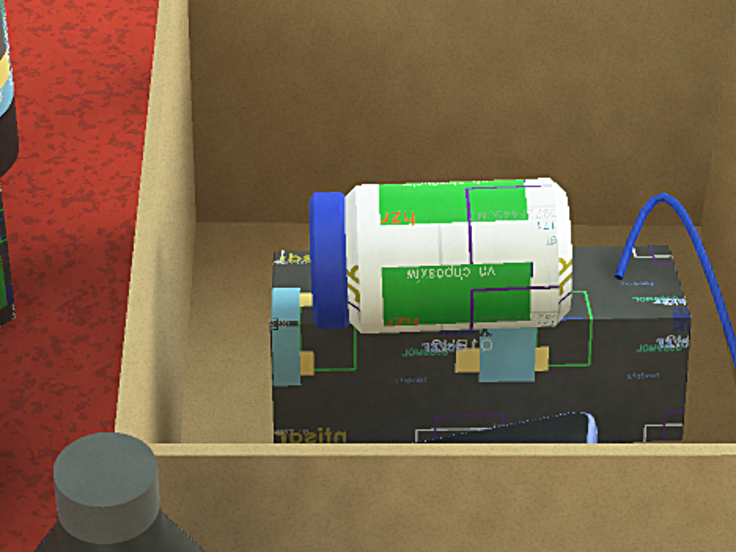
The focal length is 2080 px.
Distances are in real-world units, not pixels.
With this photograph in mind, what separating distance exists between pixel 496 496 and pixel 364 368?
17.1cm

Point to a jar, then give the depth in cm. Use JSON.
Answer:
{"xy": [441, 257], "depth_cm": 85.9}

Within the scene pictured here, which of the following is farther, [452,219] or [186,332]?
[186,332]

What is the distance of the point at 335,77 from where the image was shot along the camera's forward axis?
43.91 inches

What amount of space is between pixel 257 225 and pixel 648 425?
0.324 metres

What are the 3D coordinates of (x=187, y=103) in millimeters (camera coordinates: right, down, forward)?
(-94, -90, 1090)

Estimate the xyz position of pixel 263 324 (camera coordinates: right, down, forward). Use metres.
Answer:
(-0.056, 0.026, 1.115)

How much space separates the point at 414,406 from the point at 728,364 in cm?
24.5

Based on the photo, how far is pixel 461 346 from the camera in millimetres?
912

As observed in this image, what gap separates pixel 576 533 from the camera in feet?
2.531

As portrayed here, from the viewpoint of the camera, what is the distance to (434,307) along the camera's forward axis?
86.7 cm

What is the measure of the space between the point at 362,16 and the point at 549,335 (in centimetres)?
25.6

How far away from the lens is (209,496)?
0.754 metres

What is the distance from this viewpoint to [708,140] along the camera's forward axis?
45.16 inches

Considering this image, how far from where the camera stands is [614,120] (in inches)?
44.76

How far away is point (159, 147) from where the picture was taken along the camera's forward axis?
883 mm

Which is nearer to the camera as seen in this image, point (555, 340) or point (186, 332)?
point (555, 340)
